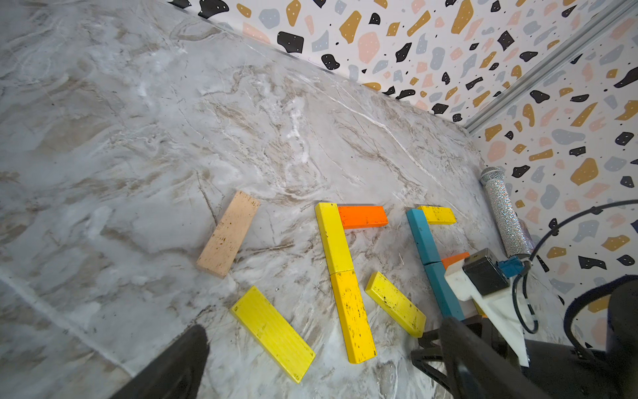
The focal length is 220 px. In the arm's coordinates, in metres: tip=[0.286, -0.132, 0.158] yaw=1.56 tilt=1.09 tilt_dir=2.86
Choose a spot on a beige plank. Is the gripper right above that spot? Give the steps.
Beige plank: at (218, 255)
Going straight down, the gripper lands at: (242, 347)
Gap right in the picture ≈ -0.039 m
Gap up in the picture ≈ 0.072 m
Picture right, in the arm's axes = (cos(yaw), sin(yaw)) = (cos(1.56), sin(1.56)) = (0.011, 1.000)
Picture up, in the arm's axes = (-sin(yaw), cos(yaw)) = (-1.000, 0.011)
Move = gap right * picture right + gap up * picture up = -0.039 * (0.011, 1.000) + 0.072 * (-1.000, 0.011) = (-0.072, -0.038) m
New position = tip + move = (0.286, -0.132) + (-0.072, -0.038) = (0.214, -0.170) m
Length of the move = sqrt((-0.072)^2 + (-0.038)^2) = 0.081 m
Lined up (within 0.02 m)? 0.081 >= 0.02, so no
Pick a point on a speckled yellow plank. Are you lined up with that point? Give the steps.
Speckled yellow plank: at (353, 316)
Going straight down, the gripper lands at: (242, 347)
Gap right in the picture ≈ 0.116 m
Gap up in the picture ≈ 0.029 m
Picture right, in the arm's axes = (cos(yaw), sin(yaw)) = (cos(1.56), sin(1.56)) = (0.011, 1.000)
Picture up, in the arm's axes = (-sin(yaw), cos(yaw)) = (-1.000, 0.011)
Move = gap right * picture right + gap up * picture up = 0.116 * (0.011, 1.000) + 0.029 * (-1.000, 0.011) = (-0.028, 0.116) m
New position = tip + move = (0.286, -0.132) + (-0.028, 0.116) = (0.258, -0.016) m
Length of the move = sqrt((-0.028)^2 + 0.116^2) = 0.119 m
Lined up (within 0.02 m)? 0.119 >= 0.02, so no
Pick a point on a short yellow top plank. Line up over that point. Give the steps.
Short yellow top plank: at (253, 311)
Going straight down, the gripper lands at: (242, 347)
Gap right in the picture ≈ 0.003 m
Gap up in the picture ≈ 0.028 m
Picture right, in the arm's axes = (cos(yaw), sin(yaw)) = (cos(1.56), sin(1.56)) = (0.011, 1.000)
Picture up, in the arm's axes = (-sin(yaw), cos(yaw)) = (-1.000, 0.011)
Move = gap right * picture right + gap up * picture up = 0.003 * (0.011, 1.000) + 0.028 * (-1.000, 0.011) = (-0.028, 0.003) m
New position = tip + move = (0.286, -0.132) + (-0.028, 0.003) = (0.258, -0.129) m
Length of the move = sqrt((-0.028)^2 + 0.003^2) = 0.028 m
Lined up to begin with (within 0.02 m)? 0.028 >= 0.02, so no
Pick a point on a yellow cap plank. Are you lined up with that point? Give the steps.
Yellow cap plank: at (439, 215)
Going straight down, the gripper lands at: (242, 347)
Gap right in the picture ≈ 0.327 m
Gap up in the picture ≈ 0.203 m
Picture right, in the arm's axes = (cos(yaw), sin(yaw)) = (cos(1.56), sin(1.56)) = (0.011, 1.000)
Picture up, in the arm's axes = (-sin(yaw), cos(yaw)) = (-1.000, 0.011)
Move = gap right * picture right + gap up * picture up = 0.327 * (0.011, 1.000) + 0.203 * (-1.000, 0.011) = (-0.199, 0.329) m
New position = tip + move = (0.286, -0.132) + (-0.199, 0.329) = (0.087, 0.197) m
Length of the move = sqrt((-0.199)^2 + 0.329^2) = 0.385 m
Lined up (within 0.02 m)? 0.385 >= 0.02, so no
